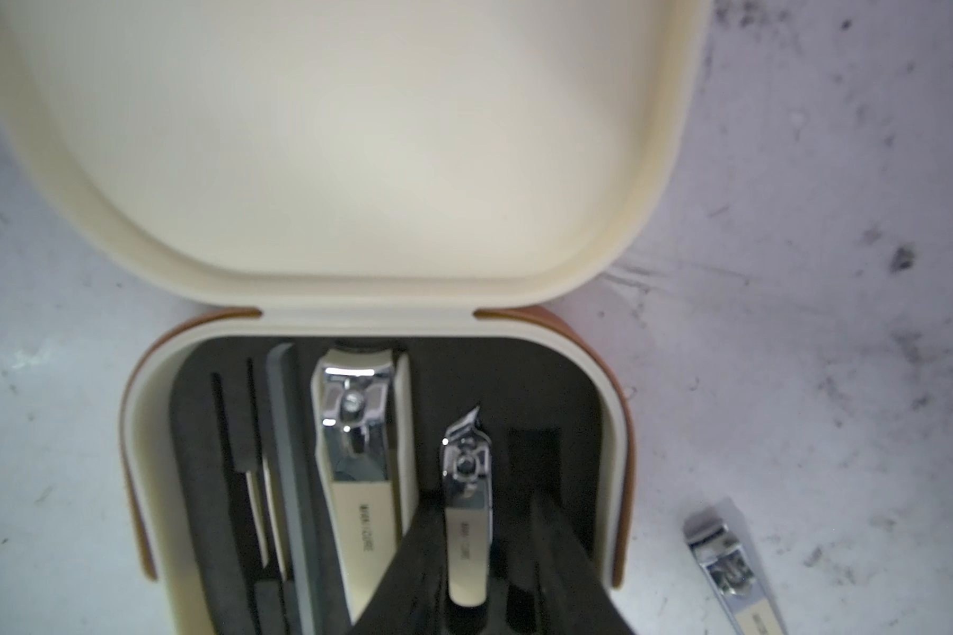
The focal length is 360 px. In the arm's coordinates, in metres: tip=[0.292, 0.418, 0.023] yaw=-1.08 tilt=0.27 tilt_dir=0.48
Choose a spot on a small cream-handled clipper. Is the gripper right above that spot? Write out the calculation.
Small cream-handled clipper: at (465, 443)
Where the gripper would land: (487, 514)
Gap right in the picture ≈ -0.005 m
Gap up in the picture ≈ 0.025 m
Picture right, in the arm's axes = (cos(yaw), sin(yaw)) = (cos(-1.08), sin(-1.08)) = (0.471, -0.882)
Picture up, in the arm's axes = (-sin(yaw), cos(yaw)) = (0.882, 0.471)
Move = gap right · picture right + gap up · picture up = -0.005 · (0.471, -0.882) + 0.025 · (0.882, 0.471) = (0.020, 0.016) m
Goal = tip + move = (0.292, 0.418) + (0.020, 0.016) = (0.312, 0.434) m
Length of the move = √(0.020² + 0.016²) = 0.026 m
Lined up (within 0.02 m)? 0.026 ≥ 0.02, so no
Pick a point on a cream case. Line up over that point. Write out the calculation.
Cream case: at (351, 167)
Where the gripper would land: (487, 514)
Gap right in the picture ≈ -0.024 m
Gap up in the picture ≈ 0.078 m
Picture right, in the arm's axes = (cos(yaw), sin(yaw)) = (cos(-1.08), sin(-1.08)) = (0.471, -0.882)
Picture up, in the arm's axes = (-sin(yaw), cos(yaw)) = (0.882, 0.471)
Move = gap right · picture right + gap up · picture up = -0.024 · (0.471, -0.882) + 0.078 · (0.882, 0.471) = (0.057, 0.058) m
Goal = tip + move = (0.292, 0.418) + (0.057, 0.058) = (0.349, 0.476) m
Length of the move = √(0.057² + 0.058²) = 0.081 m
Already lined up (within 0.02 m)? 0.081 ≥ 0.02, so no
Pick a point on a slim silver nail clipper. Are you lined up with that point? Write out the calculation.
Slim silver nail clipper: at (715, 547)
Where the gripper would land: (487, 514)
Gap right in the picture ≈ 0.065 m
Gap up in the picture ≈ -0.012 m
Picture right, in the arm's axes = (cos(yaw), sin(yaw)) = (cos(-1.08), sin(-1.08)) = (0.471, -0.882)
Picture up, in the arm's axes = (-sin(yaw), cos(yaw)) = (0.882, 0.471)
Move = gap right · picture right + gap up · picture up = 0.065 · (0.471, -0.882) + (-0.012) · (0.882, 0.471) = (0.020, -0.063) m
Goal = tip + move = (0.292, 0.418) + (0.020, -0.063) = (0.312, 0.355) m
Length of the move = √(0.020² + (-0.063)²) = 0.066 m
Lined up (within 0.02 m)? 0.066 ≥ 0.02, so no
